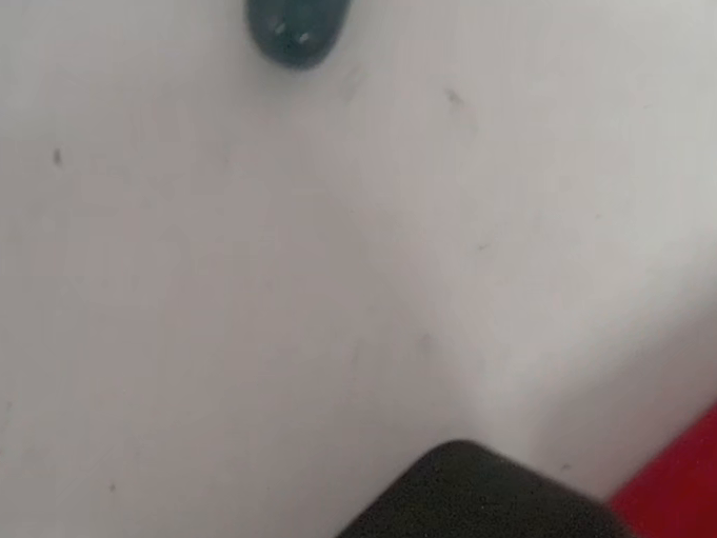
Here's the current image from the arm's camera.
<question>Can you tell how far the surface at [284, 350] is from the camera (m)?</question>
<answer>0.118</answer>
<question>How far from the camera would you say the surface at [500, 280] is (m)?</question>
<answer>0.129</answer>
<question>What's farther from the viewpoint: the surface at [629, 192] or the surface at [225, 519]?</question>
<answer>surface at [629, 192]</answer>
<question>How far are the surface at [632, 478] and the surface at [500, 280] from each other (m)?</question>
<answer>0.044</answer>
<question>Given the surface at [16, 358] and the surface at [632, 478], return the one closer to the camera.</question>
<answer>surface at [16, 358]</answer>
